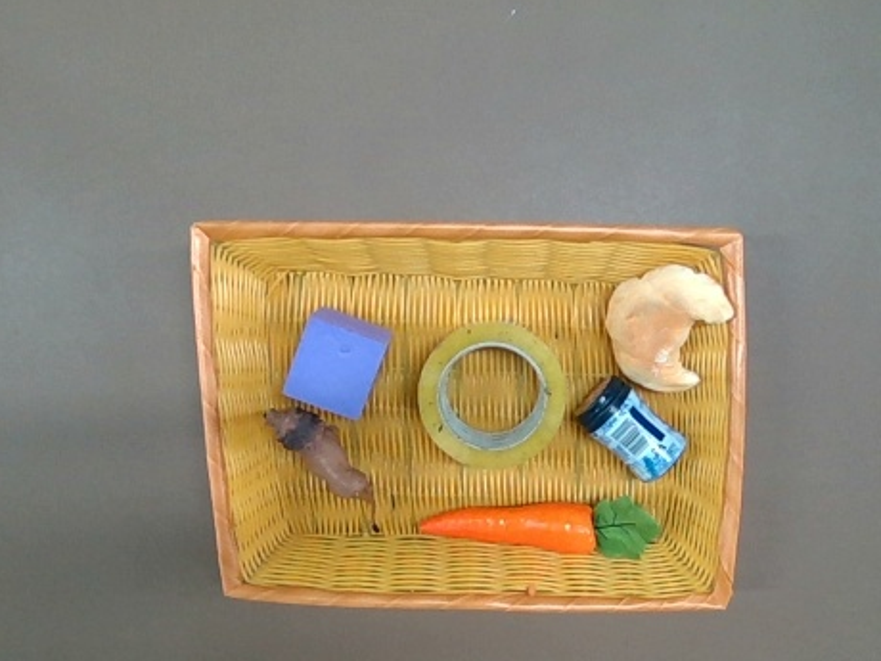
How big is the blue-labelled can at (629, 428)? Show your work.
Physical size ≈ 8.4 cm
Edges: (591, 392), (671, 467)
Size in the image = sqrt((671 - 591)^2 + (467 - 392)^2) = 110 px
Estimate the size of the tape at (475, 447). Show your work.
Physical size ≈ 11.0 cm
Edges: (418, 395), (565, 395)
Size in the image = 565 - 418 = 147 px
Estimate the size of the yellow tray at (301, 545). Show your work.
Physical size ≈ 39.4 cm
Edges: (203, 414), (743, 420)
Size in the image = sqrt((743 - 203)^2 + (420 - 414)^2) = 540 px
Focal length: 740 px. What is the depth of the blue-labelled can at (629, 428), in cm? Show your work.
Distance = focal length * physical size / size in the image = 740 * 8.4 / 110 = 56.5 cm
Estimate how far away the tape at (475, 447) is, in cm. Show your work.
Distance = focal length * physical size / size in the image = 740 * 11.0 / 147 = 55.4 cm
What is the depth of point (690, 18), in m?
0.550
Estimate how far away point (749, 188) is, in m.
0.570
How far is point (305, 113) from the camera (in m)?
0.567
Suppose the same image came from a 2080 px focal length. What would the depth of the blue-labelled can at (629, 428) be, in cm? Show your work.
Distance = focal length * physical size / size in the image = 2080 * 8.4 / 110 = 158.8 cm
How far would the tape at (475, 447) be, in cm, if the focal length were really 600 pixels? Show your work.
Distance = focal length * physical size / size in the image = 600 * 11.0 / 147 = 44.9 cm
